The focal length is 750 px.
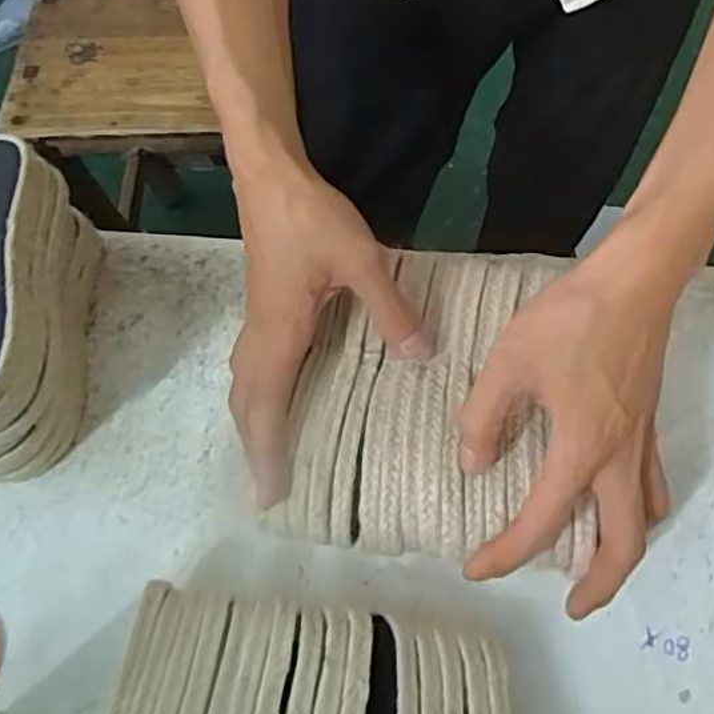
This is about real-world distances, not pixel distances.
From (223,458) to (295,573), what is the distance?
0.077 meters

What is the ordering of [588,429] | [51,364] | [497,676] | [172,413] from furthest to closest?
1. [172,413]
2. [51,364]
3. [497,676]
4. [588,429]

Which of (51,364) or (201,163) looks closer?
(51,364)

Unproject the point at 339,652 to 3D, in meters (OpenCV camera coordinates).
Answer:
(-0.006, 0.131, 0.376)

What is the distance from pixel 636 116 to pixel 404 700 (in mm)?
487

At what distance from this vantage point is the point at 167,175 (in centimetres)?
121.0

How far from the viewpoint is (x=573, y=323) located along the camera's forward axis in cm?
32.7

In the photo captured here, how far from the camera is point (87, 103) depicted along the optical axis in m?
0.805

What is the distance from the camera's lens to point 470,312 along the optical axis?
16.60 inches

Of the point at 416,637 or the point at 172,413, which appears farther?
the point at 172,413

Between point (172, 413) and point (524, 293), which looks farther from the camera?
point (172, 413)

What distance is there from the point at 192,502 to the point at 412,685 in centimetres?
16.3

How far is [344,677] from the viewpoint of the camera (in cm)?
36.8

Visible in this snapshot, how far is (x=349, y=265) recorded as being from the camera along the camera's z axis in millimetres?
380

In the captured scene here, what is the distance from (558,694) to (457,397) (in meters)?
0.158

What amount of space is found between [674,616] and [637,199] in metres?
0.230

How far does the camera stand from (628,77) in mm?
565

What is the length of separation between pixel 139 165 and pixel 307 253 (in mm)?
816

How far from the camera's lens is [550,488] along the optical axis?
33.8cm

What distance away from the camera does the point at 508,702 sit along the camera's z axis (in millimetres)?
373

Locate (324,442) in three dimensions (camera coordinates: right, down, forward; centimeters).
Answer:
(-1.5, 3.9, 39.0)

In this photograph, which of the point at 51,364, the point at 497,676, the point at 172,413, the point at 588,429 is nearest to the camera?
the point at 588,429

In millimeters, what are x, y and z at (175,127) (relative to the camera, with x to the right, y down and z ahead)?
(-190, -246, 780)
